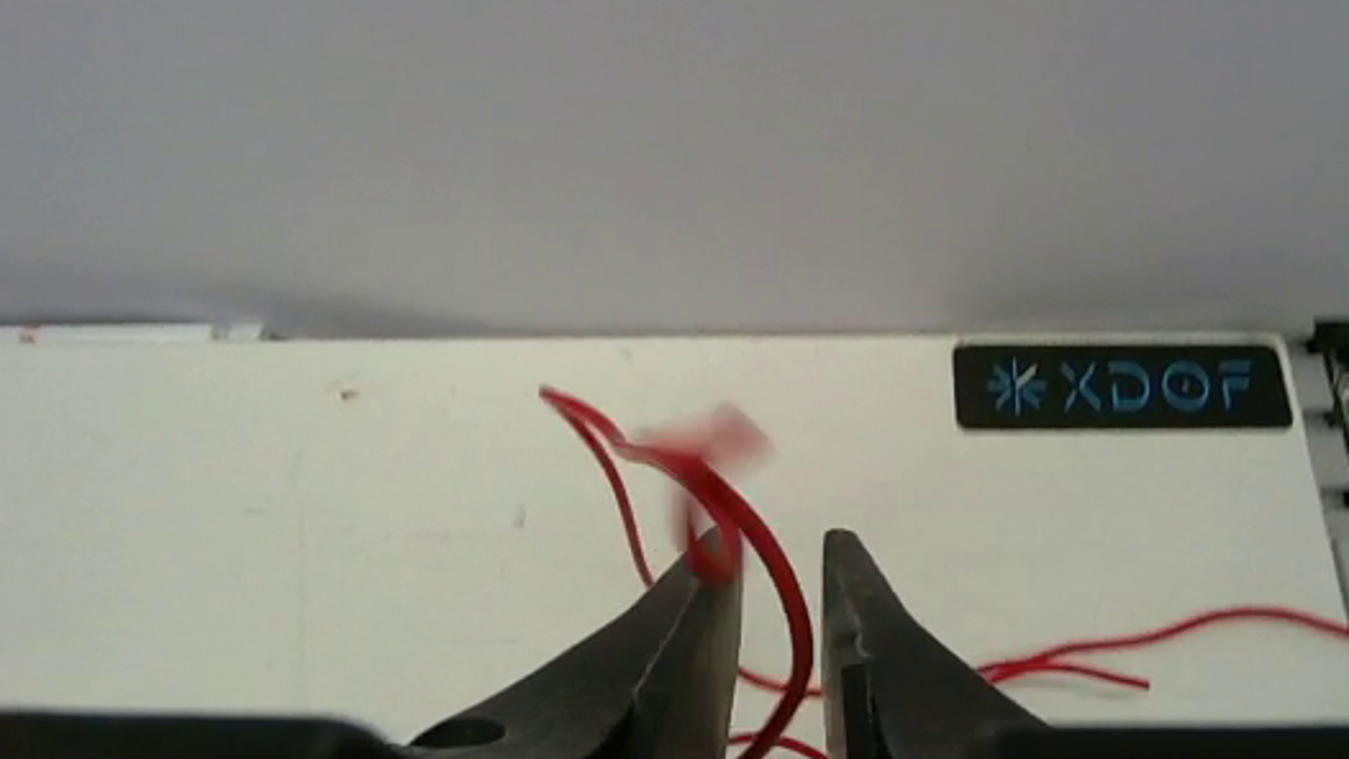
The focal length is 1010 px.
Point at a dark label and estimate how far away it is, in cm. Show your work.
Location: (1011, 388)
Edges: (954, 386), (1285, 389)
Span in pixels = sqrt((1285 - 954)^2 + (389 - 386)^2) = 331 px
True span: about 11.0 cm
Depth = focal length * true span / span in pixels = 1010 * 11.0 / 331 = 33.6 cm
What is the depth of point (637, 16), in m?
0.241
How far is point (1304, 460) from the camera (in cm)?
32.3
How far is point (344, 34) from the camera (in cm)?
24.6
